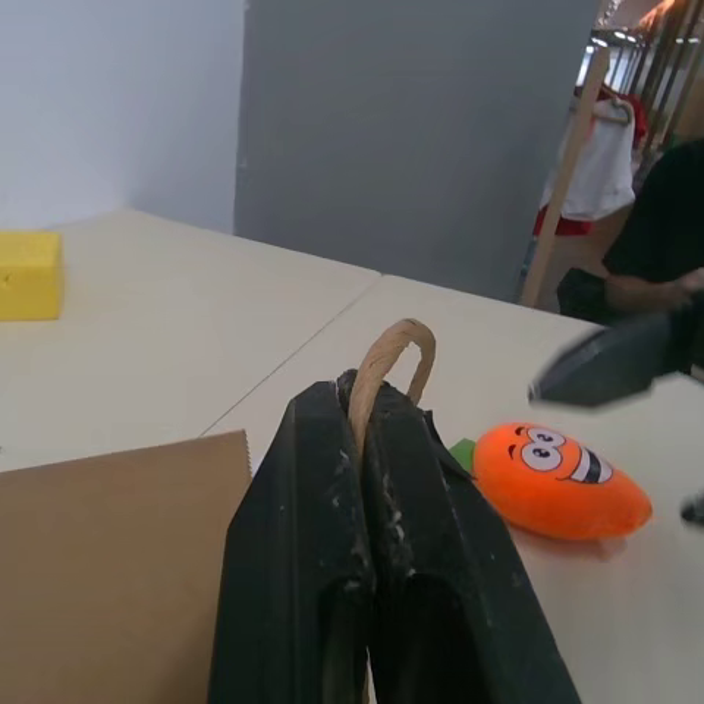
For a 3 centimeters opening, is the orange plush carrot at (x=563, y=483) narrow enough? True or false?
False
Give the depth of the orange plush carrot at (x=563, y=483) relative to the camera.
11.7 inches
